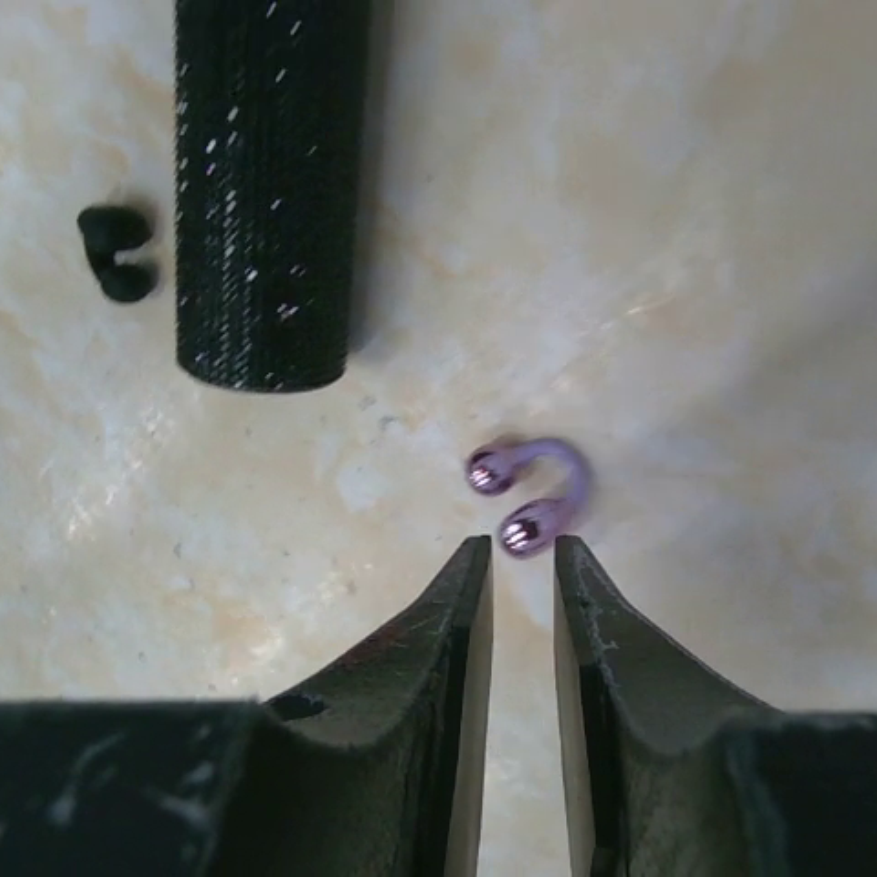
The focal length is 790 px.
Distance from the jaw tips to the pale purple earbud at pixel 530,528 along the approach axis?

30 mm

